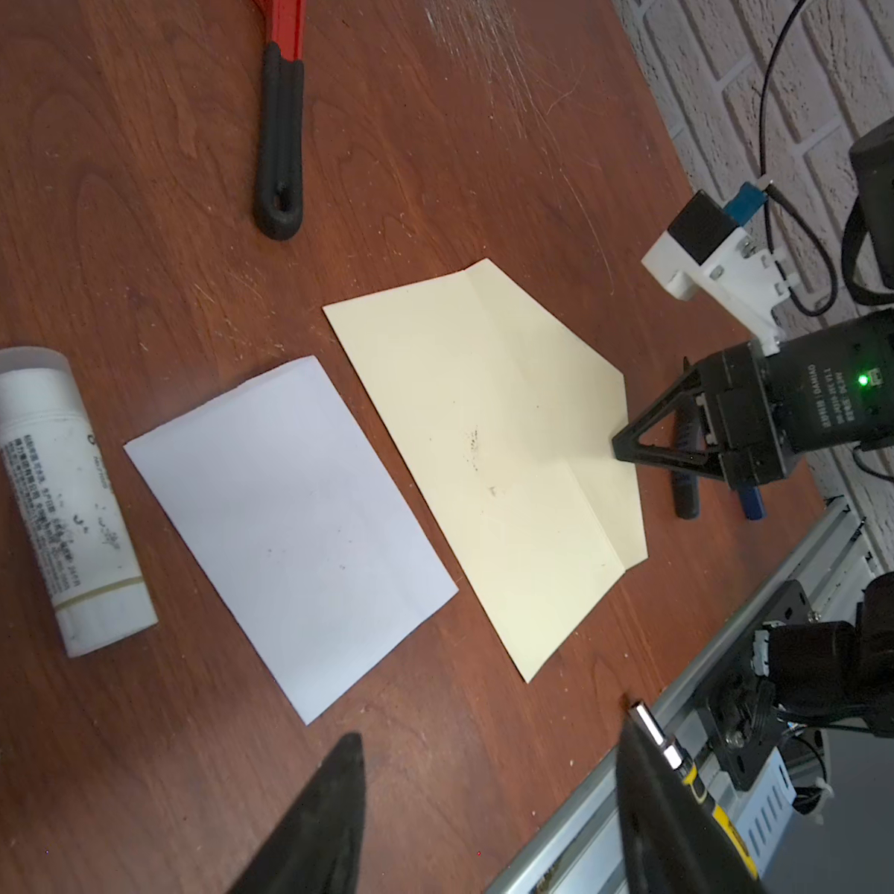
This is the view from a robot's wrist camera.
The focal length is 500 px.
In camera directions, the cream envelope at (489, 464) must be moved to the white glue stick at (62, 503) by 14cm to the left, 1cm down and 14cm back.
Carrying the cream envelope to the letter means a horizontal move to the left in the frame.
